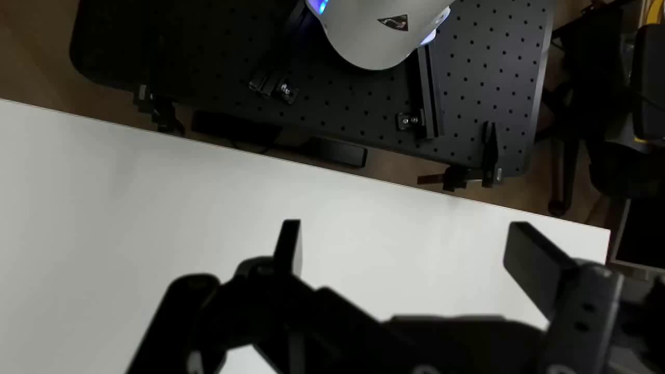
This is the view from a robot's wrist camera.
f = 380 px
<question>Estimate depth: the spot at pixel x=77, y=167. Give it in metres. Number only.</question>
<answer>0.523</answer>
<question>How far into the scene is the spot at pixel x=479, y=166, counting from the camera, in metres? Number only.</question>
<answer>0.647</answer>
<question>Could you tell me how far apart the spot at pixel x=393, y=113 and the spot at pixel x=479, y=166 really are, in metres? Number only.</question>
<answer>0.178</answer>
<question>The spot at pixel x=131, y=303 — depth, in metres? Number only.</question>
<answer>0.545</answer>
